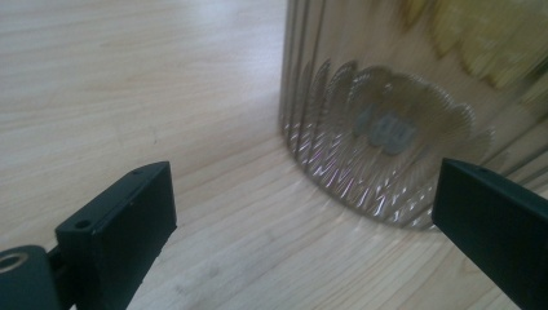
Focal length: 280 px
> which is nearer, pixel (233, 65) or pixel (367, 123)
[A] pixel (233, 65)
[B] pixel (367, 123)
B
> Along the viewing direction, how far away is pixel (141, 253)?
[A] 0.071 metres
[B] 0.117 metres
A
> Quick one: pixel (352, 129) or pixel (123, 233), which is farther out from the camera?
[A] pixel (352, 129)
[B] pixel (123, 233)
A
> How far off is pixel (384, 122) from pixel (352, 129)?
[A] 0.034 metres
[B] 0.018 metres
B
> Find the distance between pixel (144, 57) and the camera.
[A] 0.066 metres
[B] 0.238 metres
[C] 0.126 metres
B
> what's the real distance pixel (141, 253) to pixel (367, 123)
[A] 0.110 metres
[B] 0.061 metres
[C] 0.034 metres
A
> Check whether the distance from the camera to pixel (384, 122) exceeds 0.09 metres.
[A] Yes
[B] No
A
